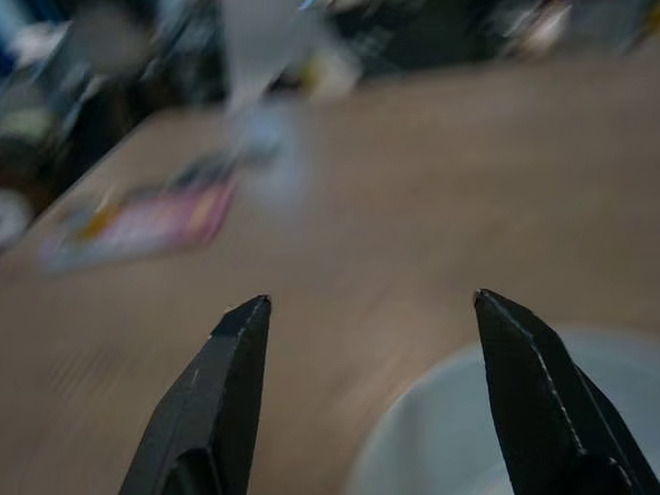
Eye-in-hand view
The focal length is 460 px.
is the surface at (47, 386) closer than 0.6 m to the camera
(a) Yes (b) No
(a)
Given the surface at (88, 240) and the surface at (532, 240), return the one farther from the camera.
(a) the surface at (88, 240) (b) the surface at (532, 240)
(a)
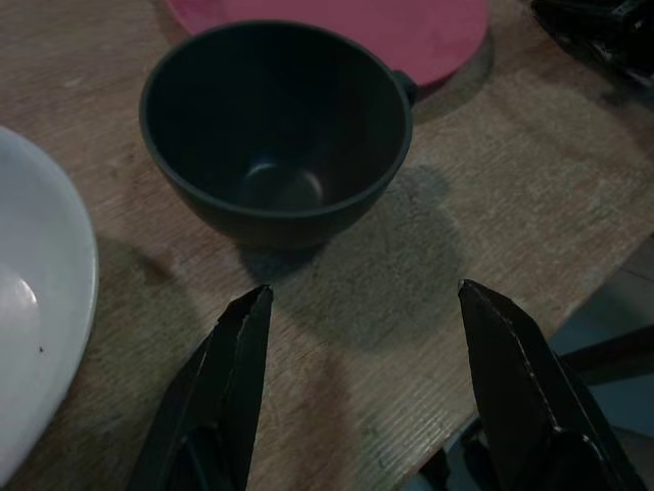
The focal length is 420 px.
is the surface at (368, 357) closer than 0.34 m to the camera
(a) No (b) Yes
(b)
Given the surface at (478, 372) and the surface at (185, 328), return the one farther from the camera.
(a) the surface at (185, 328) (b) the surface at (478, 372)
(a)
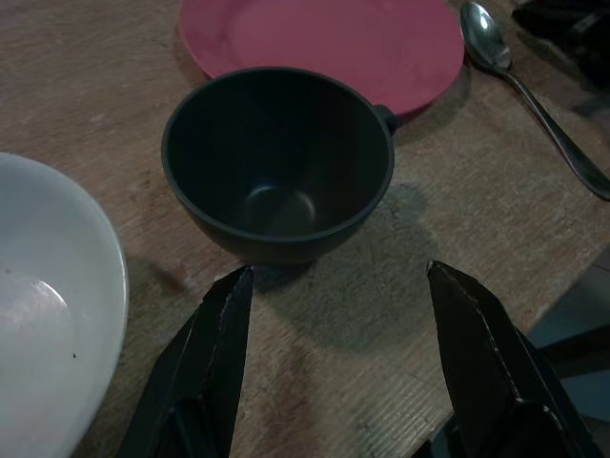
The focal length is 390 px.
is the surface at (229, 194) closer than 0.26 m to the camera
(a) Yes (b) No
(a)
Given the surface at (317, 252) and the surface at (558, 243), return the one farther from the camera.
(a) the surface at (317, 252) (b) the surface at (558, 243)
(b)
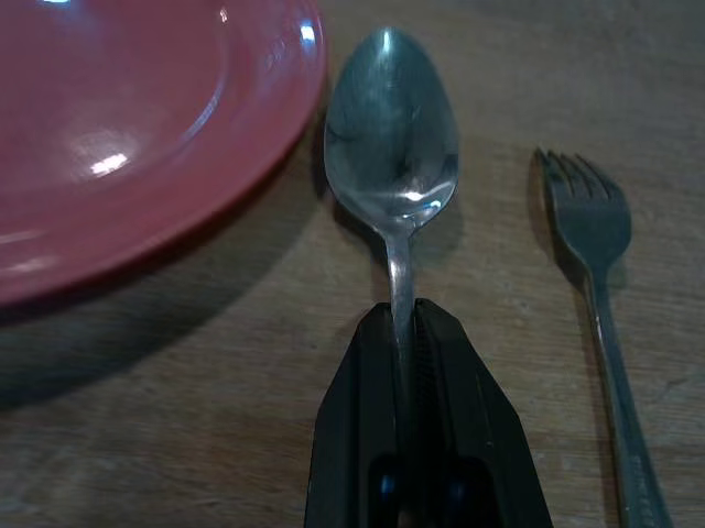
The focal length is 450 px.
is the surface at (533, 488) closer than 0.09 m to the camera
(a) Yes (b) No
(a)
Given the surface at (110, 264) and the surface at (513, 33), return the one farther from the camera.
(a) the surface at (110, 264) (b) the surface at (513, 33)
(b)
